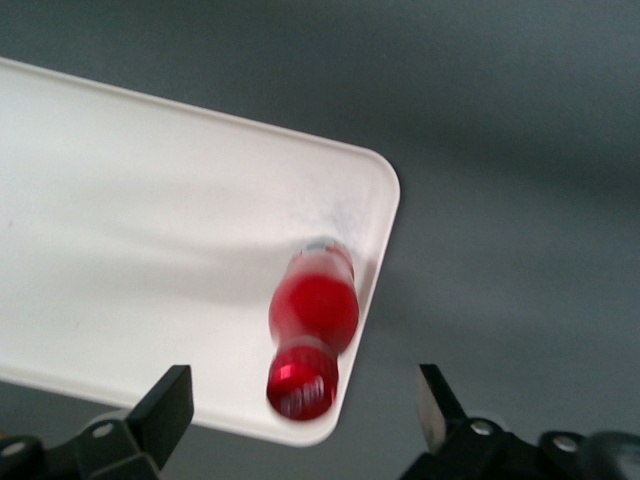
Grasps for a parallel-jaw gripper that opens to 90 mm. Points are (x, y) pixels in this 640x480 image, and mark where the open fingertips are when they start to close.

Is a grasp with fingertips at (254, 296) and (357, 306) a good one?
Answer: No

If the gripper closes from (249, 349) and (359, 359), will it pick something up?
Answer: Yes

